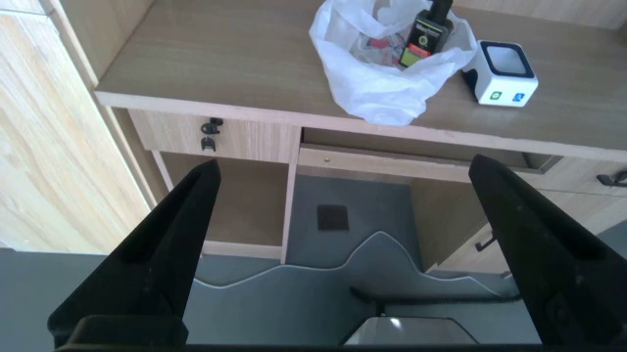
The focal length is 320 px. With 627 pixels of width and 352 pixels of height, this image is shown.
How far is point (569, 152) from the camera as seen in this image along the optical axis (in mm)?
591

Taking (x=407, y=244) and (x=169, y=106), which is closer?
(x=169, y=106)

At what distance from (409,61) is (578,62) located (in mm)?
458

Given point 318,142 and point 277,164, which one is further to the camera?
point 277,164

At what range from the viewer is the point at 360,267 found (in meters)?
1.117

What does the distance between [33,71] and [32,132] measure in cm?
14.3

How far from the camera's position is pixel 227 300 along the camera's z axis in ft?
3.293

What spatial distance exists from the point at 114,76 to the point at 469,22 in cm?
79.9

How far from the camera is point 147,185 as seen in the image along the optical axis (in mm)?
713

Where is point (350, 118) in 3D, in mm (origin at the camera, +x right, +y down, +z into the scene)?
(65, -109, 537)

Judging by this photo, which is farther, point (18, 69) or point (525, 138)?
point (525, 138)

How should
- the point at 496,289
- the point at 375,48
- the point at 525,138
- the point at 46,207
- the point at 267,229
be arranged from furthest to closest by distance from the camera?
the point at 496,289
the point at 267,229
the point at 46,207
the point at 375,48
the point at 525,138

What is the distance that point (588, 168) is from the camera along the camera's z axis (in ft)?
2.144

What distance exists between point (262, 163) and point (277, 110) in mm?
650

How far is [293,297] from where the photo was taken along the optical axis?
1.033 meters

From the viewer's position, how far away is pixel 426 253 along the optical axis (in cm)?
113.0

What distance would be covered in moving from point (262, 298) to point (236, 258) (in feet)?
0.514

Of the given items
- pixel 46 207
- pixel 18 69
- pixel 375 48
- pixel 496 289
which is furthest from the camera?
pixel 496 289

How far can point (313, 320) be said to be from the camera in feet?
3.297

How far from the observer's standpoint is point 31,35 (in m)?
0.443

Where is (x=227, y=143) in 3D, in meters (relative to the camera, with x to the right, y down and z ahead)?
(-0.153, -0.078, 0.604)

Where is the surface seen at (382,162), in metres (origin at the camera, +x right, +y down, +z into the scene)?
(0.142, -0.044, 0.643)

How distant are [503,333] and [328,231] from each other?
0.655 m
